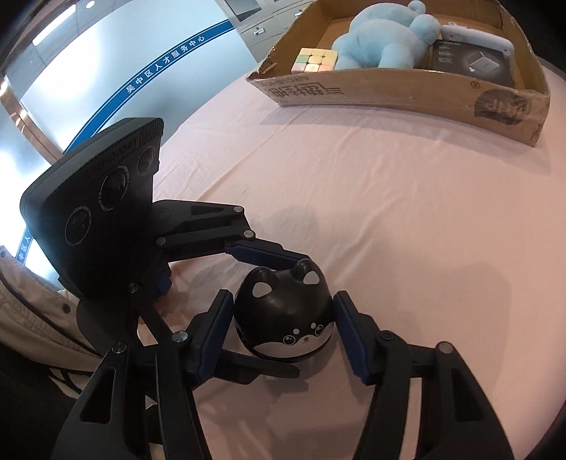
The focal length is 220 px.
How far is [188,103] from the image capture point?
1.280 meters

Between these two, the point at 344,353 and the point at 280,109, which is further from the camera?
the point at 280,109

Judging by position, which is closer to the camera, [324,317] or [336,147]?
[324,317]

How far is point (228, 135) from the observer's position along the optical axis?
0.391m

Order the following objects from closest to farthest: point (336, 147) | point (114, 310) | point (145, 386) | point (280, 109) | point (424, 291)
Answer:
1. point (145, 386)
2. point (114, 310)
3. point (424, 291)
4. point (336, 147)
5. point (280, 109)

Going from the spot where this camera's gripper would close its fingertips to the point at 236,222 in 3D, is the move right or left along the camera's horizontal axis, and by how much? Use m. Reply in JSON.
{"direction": "left", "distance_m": 0.034}

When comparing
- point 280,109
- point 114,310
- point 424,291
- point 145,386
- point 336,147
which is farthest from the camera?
point 280,109

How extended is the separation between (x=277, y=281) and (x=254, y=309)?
18mm

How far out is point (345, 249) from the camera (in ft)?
0.513

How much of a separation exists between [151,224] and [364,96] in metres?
0.272

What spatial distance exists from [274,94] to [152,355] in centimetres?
37.4

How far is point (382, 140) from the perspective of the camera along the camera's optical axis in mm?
198

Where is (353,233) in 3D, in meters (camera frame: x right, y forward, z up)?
(0.056, 0.160, -0.001)

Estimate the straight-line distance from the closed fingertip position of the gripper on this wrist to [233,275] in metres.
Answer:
0.076

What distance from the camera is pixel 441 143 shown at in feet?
0.529

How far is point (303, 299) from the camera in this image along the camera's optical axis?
97 millimetres

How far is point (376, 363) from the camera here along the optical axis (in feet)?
0.209

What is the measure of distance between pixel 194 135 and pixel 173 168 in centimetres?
14.1

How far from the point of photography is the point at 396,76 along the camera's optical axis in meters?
0.157

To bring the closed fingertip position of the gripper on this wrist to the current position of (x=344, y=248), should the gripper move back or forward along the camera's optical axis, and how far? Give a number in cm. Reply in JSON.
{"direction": "forward", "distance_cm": 2.8}

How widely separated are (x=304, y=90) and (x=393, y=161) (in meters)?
0.182

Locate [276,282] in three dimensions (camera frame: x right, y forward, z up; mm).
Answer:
(-2, 101, -24)

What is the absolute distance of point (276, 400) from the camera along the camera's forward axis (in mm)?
115

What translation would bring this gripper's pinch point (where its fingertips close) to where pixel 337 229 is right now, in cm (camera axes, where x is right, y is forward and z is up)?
(4.4, 4.0, 3.9)

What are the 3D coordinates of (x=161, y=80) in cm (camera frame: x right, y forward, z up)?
(-80.4, 103.3, 102.3)

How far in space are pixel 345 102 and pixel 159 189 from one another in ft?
1.331

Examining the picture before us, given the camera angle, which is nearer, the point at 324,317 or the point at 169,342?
the point at 169,342
